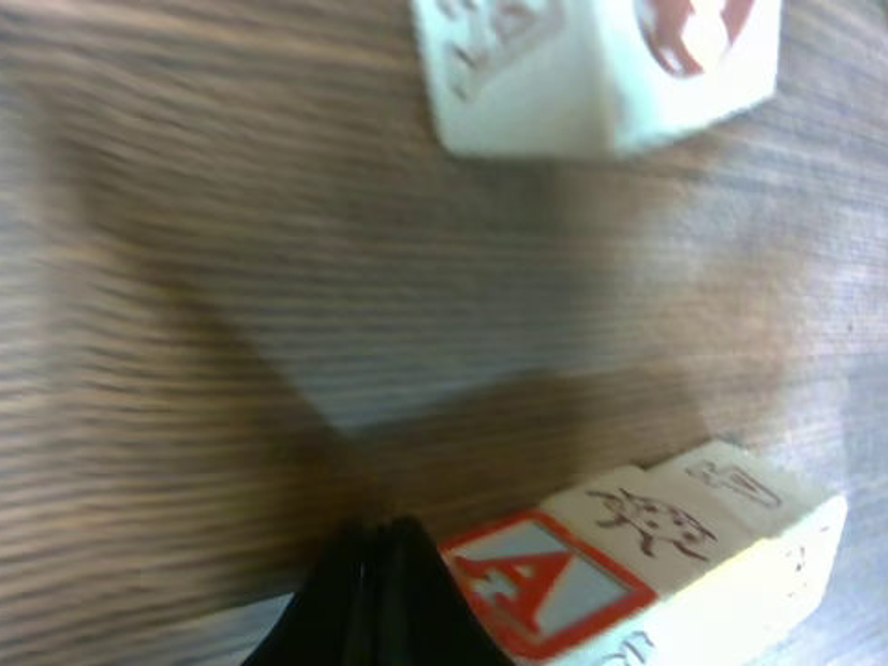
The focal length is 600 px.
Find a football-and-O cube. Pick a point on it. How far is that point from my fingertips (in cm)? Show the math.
Where the fingertips would meet: pixel (372, 547), depth ≈ 9.5 cm
Football-and-O cube: pixel (565, 76), depth ≈ 6.1 cm
Forward = object depth - fingertip depth = 6.1 - 9.5 = -3.4 cm
Right of the fingertips ≈ 2.0 cm
Down from the fingertips ≈ -6.0 cm
Distance = √(forward² + right² + down²) = √((-3.4)² + 2.0² + (-6.0)²) = 7.2 cm
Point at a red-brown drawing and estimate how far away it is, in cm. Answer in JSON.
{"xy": [729, 478], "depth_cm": 13.1}
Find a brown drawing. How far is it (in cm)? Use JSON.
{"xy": [692, 28], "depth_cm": 6.1}
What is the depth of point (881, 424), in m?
0.209
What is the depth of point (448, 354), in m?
0.097
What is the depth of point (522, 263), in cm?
10.0
